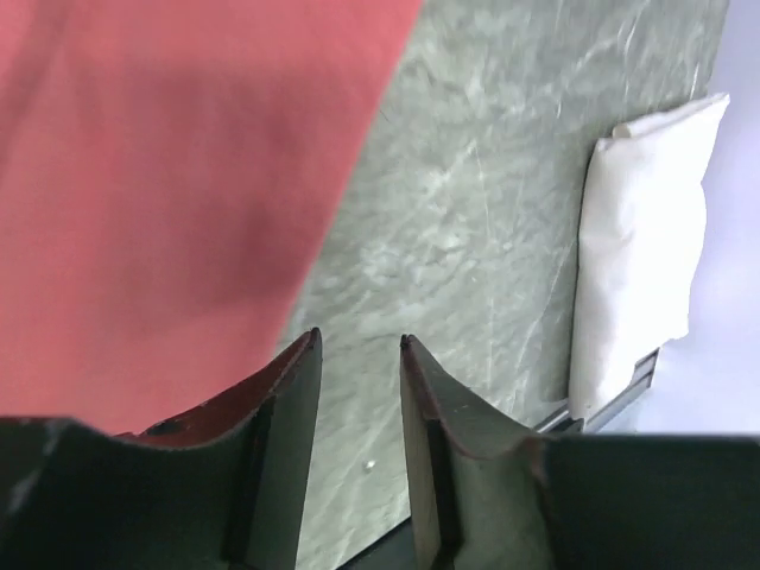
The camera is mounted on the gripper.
To get the cloth at (181, 135) more centred, should the arm rotate the camera a bit right?
A: no B: yes
Answer:
A
After turning this image 90 degrees to the left, is the cloth at (181, 135) in the bottom or top half?
A: top B: bottom
Answer:
B
